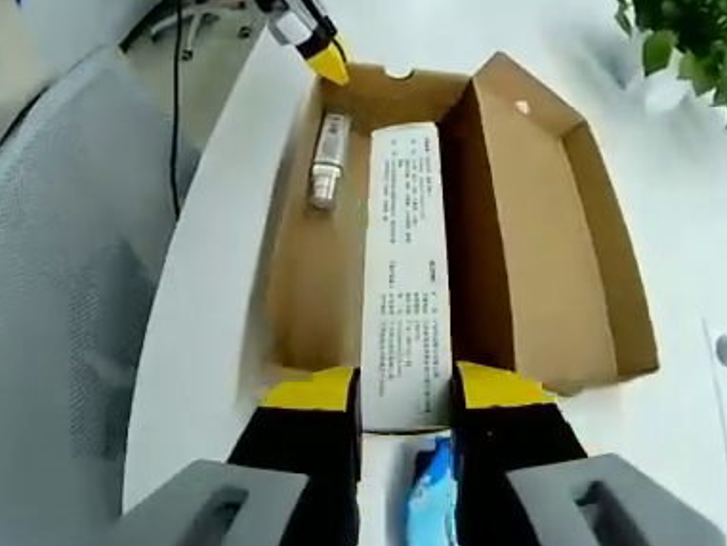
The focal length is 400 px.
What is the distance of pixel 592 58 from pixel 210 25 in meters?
2.009

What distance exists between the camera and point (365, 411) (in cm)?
11.4

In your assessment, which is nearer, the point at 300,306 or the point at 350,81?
the point at 300,306

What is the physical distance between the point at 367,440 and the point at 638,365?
0.231 metres

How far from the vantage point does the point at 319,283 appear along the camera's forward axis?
1.122ft

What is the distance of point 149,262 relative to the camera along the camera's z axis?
0.352 metres

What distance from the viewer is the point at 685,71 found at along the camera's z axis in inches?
14.36

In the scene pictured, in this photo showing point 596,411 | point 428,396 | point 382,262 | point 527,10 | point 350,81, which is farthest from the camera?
point 527,10

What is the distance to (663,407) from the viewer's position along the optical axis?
11.67 inches

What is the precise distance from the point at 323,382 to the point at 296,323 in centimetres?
21.9

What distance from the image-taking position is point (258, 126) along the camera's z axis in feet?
1.387

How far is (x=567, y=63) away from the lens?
0.535 metres

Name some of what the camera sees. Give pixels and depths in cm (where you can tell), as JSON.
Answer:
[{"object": "small bottle", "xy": [329, 157], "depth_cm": 36.8}, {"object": "grey mesh chair", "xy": [14, 352]}, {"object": "open shoe box", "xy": [453, 228]}, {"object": "long white printed carton", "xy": [407, 275], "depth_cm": 13.3}]

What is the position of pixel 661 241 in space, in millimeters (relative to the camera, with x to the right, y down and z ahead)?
(350, -21, 383)

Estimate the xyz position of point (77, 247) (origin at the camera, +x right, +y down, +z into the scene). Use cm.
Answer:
(-24.1, -0.7, 27.6)

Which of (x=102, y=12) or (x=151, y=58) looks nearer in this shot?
(x=102, y=12)

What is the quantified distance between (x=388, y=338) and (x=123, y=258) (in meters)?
0.302

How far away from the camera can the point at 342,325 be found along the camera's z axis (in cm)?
32.7
